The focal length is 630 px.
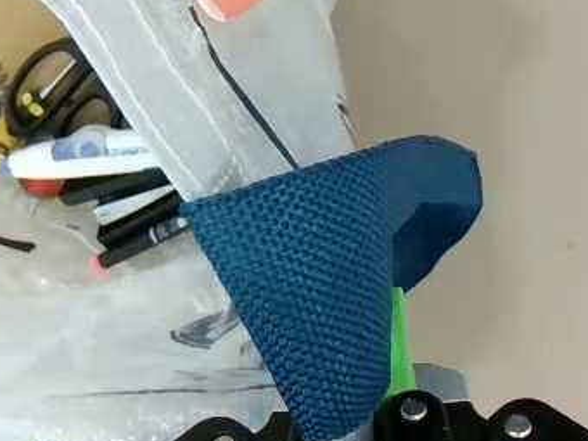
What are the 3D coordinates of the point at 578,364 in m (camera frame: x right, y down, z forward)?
(0.190, 0.098, 0.385)

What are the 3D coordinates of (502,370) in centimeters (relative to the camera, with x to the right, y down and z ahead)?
(13.7, 10.1, 39.3)

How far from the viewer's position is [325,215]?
94 mm

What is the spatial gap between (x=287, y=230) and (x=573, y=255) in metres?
0.327

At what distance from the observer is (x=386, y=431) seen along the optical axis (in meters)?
0.101

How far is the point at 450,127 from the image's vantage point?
35.4 centimetres

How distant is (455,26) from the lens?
0.338 meters

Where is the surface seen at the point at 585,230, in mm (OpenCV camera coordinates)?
(180, 8, 361)

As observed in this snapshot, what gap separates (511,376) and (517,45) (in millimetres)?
213

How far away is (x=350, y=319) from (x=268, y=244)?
0.059 ft

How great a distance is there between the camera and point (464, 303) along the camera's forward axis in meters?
0.383

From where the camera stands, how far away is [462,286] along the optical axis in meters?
0.380

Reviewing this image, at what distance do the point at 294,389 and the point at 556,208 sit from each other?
312 millimetres

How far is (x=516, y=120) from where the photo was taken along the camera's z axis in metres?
0.349

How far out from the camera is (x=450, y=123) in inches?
13.92

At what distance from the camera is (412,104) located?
35.3 cm

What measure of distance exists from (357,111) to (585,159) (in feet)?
0.467
